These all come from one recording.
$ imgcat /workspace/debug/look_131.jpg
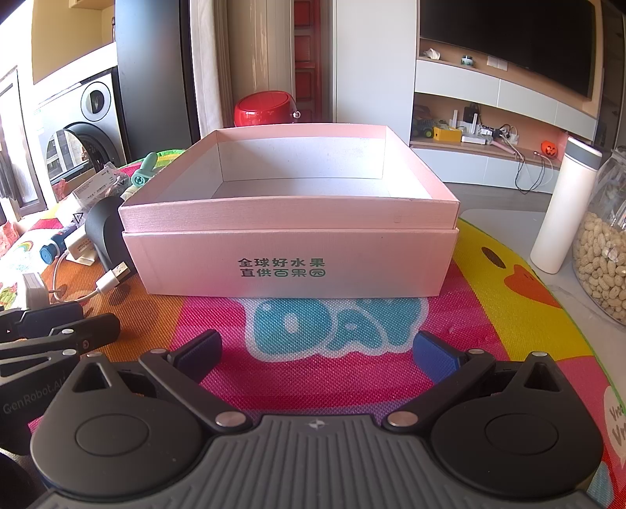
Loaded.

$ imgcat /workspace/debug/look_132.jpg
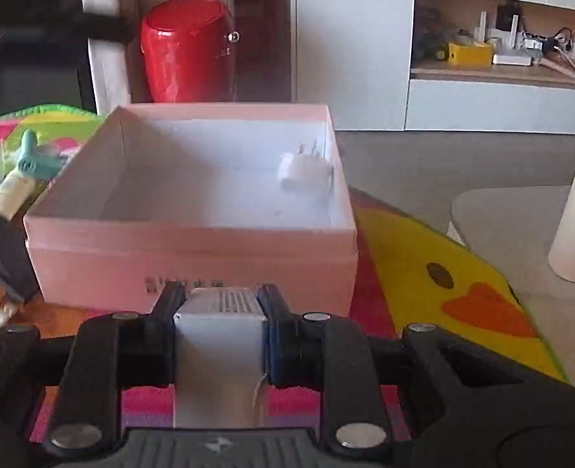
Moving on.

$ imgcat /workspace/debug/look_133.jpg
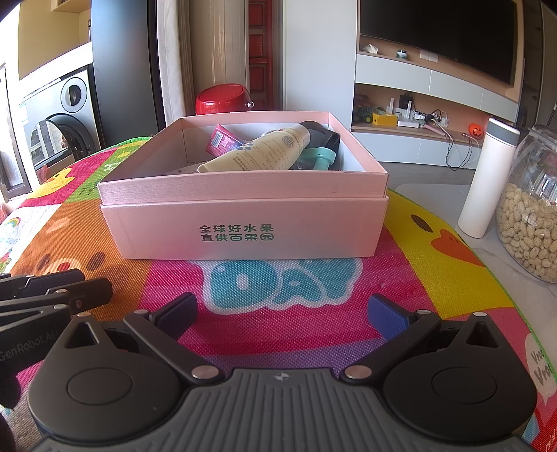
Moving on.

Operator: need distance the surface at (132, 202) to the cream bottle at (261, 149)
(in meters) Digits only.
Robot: 0.107
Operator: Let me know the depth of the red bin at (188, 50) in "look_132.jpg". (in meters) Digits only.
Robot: 1.165
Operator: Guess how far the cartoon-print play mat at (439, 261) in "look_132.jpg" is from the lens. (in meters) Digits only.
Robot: 0.370
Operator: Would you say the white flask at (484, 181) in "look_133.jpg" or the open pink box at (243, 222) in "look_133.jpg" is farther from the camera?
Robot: white flask
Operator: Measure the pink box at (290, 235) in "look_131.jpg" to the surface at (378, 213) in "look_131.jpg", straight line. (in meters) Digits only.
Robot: 0.047
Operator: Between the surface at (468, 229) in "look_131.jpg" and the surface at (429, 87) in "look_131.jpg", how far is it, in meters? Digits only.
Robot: 1.537
